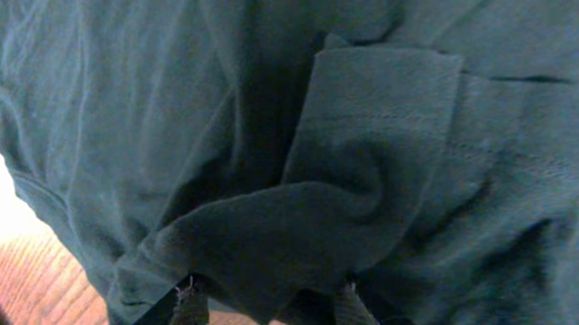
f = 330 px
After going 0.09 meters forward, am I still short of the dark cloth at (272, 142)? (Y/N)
N
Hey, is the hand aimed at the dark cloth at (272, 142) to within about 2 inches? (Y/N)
Y
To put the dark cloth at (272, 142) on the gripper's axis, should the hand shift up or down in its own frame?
up
